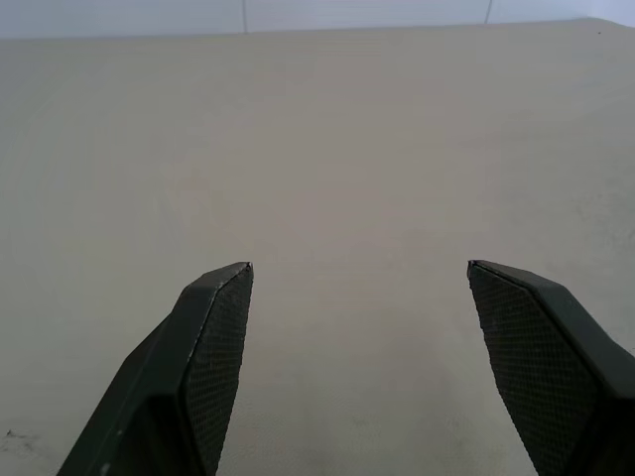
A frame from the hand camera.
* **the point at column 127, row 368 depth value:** 2.5 inches.
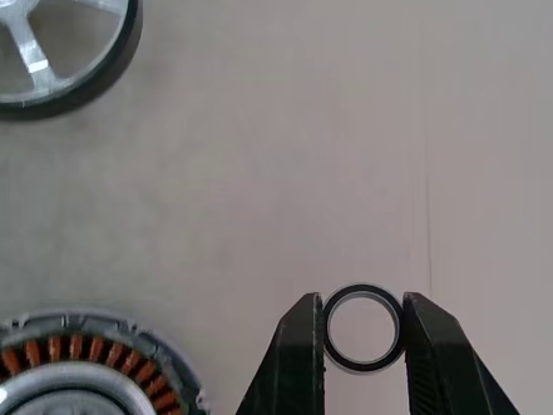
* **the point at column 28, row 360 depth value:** 6.2 inches.
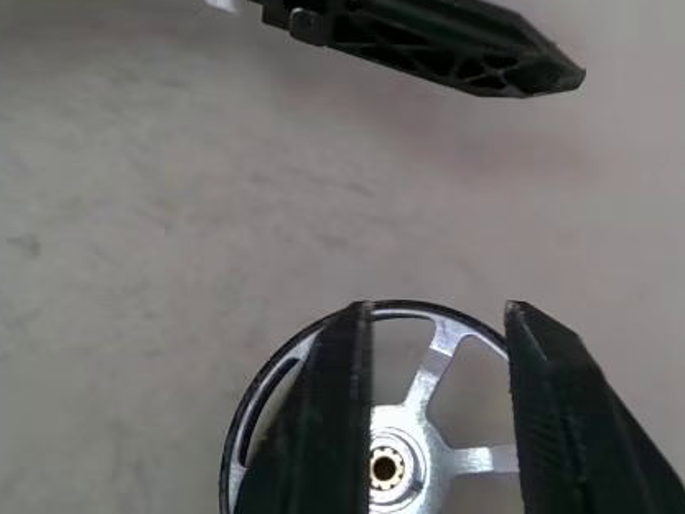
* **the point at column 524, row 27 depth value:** 6.8 inches.
